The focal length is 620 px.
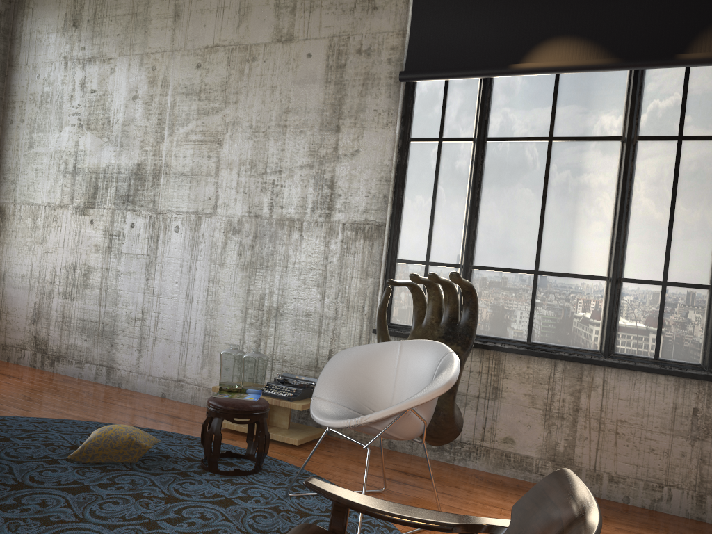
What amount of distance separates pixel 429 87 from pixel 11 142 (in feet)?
17.0

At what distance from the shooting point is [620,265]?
449 cm

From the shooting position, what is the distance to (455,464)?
15.9 feet

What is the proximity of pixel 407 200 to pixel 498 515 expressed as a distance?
262cm

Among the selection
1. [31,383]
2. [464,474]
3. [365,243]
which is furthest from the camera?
[31,383]

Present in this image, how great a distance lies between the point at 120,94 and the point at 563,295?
5.01m

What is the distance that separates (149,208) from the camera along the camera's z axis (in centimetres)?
636

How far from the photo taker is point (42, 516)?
3.09m

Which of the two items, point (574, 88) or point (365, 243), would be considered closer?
point (574, 88)

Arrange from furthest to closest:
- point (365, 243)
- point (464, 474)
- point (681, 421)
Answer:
point (365, 243) → point (464, 474) → point (681, 421)

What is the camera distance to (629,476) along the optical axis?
14.2 ft

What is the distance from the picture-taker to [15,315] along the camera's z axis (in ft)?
23.6

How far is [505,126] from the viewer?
16.1ft

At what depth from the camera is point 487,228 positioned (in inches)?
194

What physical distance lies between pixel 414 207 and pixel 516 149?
948mm

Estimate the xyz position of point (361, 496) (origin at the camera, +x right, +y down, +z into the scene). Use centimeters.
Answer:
(2, 77, 227)

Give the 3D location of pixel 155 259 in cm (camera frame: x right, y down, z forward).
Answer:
(-205, -28, 629)

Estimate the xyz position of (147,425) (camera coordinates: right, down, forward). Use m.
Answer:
(-1.71, 1.13, 5.06)

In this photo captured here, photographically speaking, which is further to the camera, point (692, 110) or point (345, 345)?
point (345, 345)

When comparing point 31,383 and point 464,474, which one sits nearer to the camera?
point 464,474

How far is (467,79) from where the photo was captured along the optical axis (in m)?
5.07

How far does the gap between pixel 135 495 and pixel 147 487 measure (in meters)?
0.14

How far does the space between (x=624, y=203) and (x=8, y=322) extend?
22.0ft
